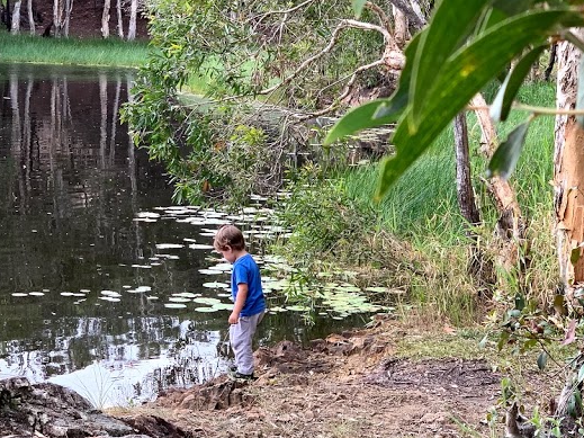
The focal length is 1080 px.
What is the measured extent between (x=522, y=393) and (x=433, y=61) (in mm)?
4994

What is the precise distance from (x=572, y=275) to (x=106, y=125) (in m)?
16.0

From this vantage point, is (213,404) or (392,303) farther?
(392,303)

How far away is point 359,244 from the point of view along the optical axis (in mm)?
9762

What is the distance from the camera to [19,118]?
21902 millimetres

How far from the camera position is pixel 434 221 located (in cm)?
972

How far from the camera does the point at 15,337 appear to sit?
8.42 meters

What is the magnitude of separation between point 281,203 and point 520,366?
3279 mm

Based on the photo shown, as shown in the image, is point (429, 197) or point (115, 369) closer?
point (115, 369)

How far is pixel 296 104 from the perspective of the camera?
30.3 feet

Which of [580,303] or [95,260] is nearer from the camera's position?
[580,303]

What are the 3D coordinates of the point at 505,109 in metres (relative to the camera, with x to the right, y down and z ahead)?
(0.15, -0.08, 0.78)

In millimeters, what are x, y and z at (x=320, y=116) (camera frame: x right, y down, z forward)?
(225, -827, 8680)

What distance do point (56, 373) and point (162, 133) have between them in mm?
2167

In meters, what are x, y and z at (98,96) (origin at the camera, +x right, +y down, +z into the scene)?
(-4.97, -3.15, 27.31)

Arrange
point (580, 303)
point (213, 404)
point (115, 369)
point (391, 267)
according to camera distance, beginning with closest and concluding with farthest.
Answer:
point (580, 303), point (213, 404), point (115, 369), point (391, 267)

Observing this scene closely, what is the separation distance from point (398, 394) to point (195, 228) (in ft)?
20.8

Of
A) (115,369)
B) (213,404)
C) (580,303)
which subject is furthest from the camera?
(115,369)

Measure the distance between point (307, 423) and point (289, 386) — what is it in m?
1.02

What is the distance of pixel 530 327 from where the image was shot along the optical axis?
14.9ft

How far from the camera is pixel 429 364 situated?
23.3ft

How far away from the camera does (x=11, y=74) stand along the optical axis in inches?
1267

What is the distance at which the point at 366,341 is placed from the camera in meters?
7.98
